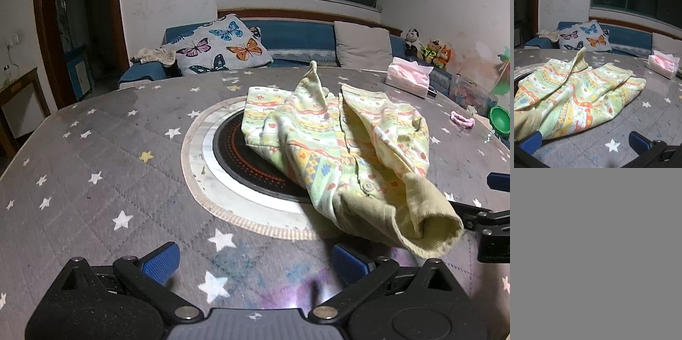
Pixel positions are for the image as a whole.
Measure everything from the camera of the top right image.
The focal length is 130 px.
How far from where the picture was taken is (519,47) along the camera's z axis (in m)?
2.989

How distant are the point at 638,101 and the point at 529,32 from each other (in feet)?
12.616

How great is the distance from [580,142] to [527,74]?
302mm

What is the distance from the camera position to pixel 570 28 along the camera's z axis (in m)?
1.619

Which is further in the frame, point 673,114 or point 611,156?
point 673,114

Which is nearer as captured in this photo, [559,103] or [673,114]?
[559,103]

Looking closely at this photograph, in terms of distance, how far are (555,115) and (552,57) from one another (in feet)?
1.253

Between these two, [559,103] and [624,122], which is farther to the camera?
[624,122]

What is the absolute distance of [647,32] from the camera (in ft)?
6.398

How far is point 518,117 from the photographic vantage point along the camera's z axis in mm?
137

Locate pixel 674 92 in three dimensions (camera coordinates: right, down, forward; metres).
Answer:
(0.260, 0.020, 0.402)

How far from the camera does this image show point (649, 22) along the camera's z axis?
2327 millimetres

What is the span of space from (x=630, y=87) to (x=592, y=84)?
3.82 inches

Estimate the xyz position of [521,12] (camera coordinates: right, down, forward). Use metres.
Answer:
(-2.199, -2.247, 3.158)

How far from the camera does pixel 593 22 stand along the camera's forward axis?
1.704m

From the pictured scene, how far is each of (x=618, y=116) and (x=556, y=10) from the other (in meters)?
2.055

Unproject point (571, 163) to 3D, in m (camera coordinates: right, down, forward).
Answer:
(-0.036, 0.113, 0.166)

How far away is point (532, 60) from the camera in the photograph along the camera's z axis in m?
0.482

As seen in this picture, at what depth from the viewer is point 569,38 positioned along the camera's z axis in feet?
5.042

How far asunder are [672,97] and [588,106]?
0.906 ft

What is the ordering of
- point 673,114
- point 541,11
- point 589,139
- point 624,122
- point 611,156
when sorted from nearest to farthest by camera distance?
point 611,156 < point 589,139 < point 624,122 < point 673,114 < point 541,11

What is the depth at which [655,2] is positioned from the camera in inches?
90.91

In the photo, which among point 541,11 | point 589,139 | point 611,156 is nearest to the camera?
point 611,156
